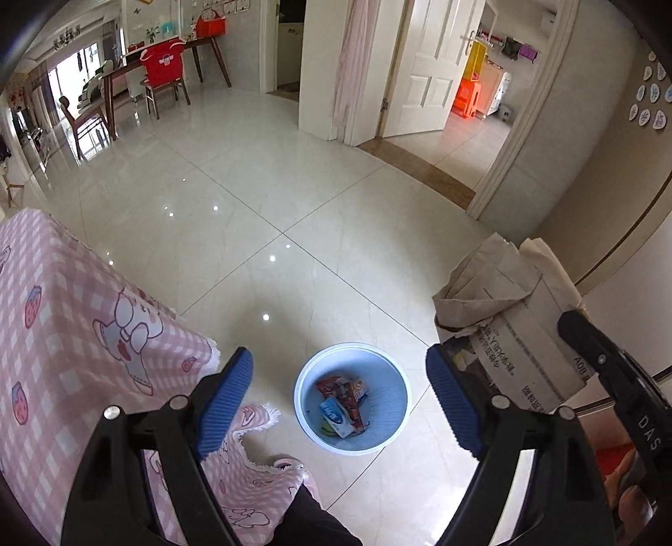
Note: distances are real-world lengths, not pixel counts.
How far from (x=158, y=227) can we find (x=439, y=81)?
2043 millimetres

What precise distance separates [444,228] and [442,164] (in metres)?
0.673

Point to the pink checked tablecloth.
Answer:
(84, 303)

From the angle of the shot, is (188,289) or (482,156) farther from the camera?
(482,156)

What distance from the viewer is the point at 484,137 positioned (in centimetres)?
207.8

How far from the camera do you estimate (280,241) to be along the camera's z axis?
100.2 centimetres

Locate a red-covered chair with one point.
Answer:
[164,63]

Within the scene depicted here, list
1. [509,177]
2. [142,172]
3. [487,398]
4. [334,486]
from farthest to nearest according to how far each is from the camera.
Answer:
[142,172] → [509,177] → [334,486] → [487,398]

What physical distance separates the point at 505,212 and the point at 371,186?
72.0 cm

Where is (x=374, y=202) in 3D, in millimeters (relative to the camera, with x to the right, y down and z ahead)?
(171, -378, 1191)

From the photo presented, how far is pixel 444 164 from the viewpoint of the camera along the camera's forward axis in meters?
1.529

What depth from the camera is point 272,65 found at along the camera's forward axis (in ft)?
5.849

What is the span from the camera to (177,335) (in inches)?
10.51

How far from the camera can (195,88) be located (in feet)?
7.143

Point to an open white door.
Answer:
(429, 63)

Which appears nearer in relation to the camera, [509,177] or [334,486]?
[334,486]

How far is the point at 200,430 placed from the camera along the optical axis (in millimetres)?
63

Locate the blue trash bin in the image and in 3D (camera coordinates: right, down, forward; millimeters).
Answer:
(389, 429), at (112, 325, 501)

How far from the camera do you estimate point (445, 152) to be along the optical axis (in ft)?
5.405

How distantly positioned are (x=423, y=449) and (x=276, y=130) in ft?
6.261

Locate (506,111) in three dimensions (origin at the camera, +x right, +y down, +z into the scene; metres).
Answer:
(2.646, -2.676, 2.765)

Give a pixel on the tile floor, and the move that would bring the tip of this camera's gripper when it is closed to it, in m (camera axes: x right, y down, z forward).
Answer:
(261,189), offset (-0.374, -0.481, 1.029)
